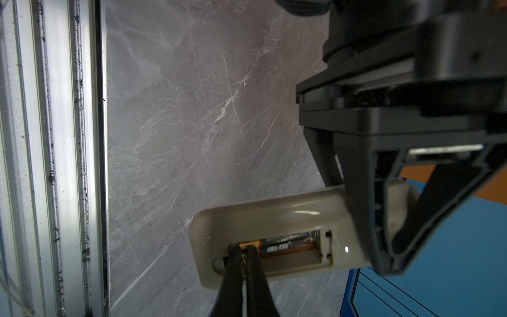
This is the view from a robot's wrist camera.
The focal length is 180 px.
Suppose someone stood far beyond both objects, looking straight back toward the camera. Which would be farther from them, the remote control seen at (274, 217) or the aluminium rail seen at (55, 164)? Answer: The remote control.
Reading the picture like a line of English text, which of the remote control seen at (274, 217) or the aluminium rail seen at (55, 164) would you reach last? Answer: The remote control.
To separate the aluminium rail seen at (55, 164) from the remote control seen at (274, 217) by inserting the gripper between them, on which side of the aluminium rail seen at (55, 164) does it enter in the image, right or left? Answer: Right.
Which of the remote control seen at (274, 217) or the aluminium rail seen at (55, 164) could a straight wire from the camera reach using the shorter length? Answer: The remote control.
